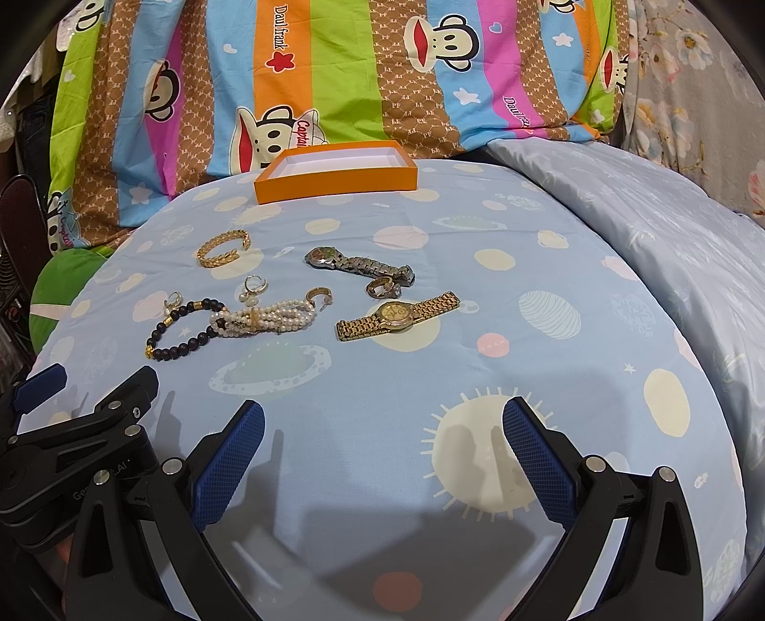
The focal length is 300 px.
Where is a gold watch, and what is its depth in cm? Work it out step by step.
Position in the image: (398, 315)
Endpoints: (336, 327), (459, 303)
Size in the image = sqrt((459 - 336)**2 + (327 - 303)**2) = 125 px
Physical size ~ 8.1 cm
Distance = focal length * physical size / size in the image = 300 * 8.1 / 125 = 19.4 cm
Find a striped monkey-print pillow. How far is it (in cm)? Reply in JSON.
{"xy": [334, 71], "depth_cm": 47.8}
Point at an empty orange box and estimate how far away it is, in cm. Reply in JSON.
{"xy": [334, 173], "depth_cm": 32.5}
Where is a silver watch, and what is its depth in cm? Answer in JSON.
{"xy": [359, 264], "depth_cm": 21.8}
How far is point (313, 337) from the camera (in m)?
0.176
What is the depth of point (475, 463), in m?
0.120
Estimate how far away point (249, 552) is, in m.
0.089
